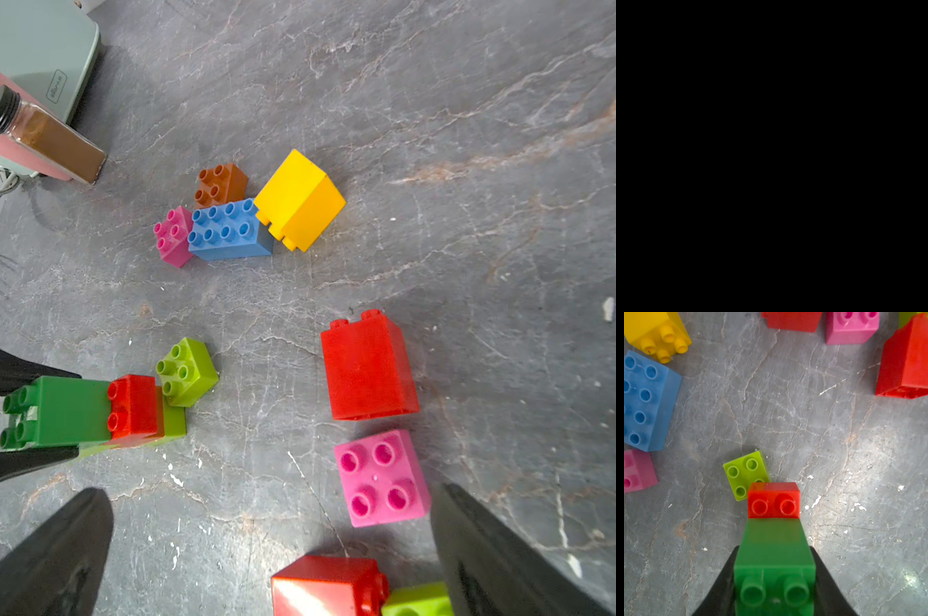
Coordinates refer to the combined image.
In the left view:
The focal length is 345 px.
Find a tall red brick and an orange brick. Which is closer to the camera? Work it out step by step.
Tall red brick: at (368, 368), depth ≈ 15.0 cm
Orange brick: at (220, 185), depth ≈ 25.4 cm
Depths: 15.0 < 25.4
Closer to the camera: tall red brick
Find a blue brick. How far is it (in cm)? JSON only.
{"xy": [231, 228], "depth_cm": 23.1}
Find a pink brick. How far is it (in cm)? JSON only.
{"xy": [379, 478], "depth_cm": 14.9}
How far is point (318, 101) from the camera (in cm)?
24.7
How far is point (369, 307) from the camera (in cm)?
18.9
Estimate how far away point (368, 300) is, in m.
0.190
